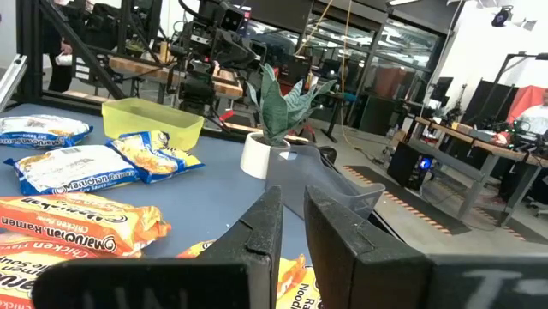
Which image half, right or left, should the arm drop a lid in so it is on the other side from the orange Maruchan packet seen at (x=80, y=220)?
right
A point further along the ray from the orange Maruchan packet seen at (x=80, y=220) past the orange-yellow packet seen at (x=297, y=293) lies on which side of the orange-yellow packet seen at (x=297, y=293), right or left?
right
